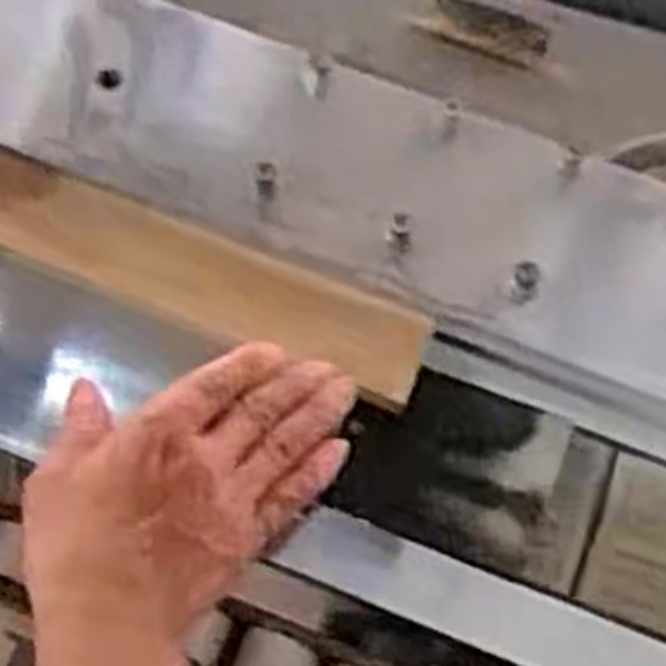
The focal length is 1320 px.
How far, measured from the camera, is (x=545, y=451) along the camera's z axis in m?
0.621

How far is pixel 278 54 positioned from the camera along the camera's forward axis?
679 millimetres

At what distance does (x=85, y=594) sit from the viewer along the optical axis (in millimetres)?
497

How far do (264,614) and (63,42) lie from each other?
1.000 feet

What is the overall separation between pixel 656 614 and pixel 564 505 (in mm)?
62

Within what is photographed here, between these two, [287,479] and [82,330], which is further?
[82,330]

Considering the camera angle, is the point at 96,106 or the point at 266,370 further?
the point at 96,106

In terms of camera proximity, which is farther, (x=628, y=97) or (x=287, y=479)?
(x=628, y=97)

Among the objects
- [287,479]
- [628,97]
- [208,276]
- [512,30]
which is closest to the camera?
[287,479]

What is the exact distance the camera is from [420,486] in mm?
605

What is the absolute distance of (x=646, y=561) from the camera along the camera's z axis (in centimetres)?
60.7

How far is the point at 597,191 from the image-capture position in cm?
65.8

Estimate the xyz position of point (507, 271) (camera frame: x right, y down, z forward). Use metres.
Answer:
(0.083, -0.029, 0.637)

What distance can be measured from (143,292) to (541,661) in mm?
252

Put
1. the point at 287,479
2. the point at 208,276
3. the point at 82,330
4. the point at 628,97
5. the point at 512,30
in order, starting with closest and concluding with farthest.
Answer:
1. the point at 287,479
2. the point at 208,276
3. the point at 512,30
4. the point at 82,330
5. the point at 628,97

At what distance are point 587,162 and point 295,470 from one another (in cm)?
22.5

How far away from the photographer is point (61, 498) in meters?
0.527

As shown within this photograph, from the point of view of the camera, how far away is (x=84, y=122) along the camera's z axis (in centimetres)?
65.4

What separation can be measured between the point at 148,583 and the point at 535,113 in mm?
339

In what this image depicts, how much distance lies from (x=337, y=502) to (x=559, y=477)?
0.104 m

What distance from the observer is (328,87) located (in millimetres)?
663

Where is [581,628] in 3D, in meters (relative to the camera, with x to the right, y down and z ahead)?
(0.111, 0.132, 0.590)

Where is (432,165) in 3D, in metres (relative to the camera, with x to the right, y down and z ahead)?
(0.048, -0.082, 0.651)
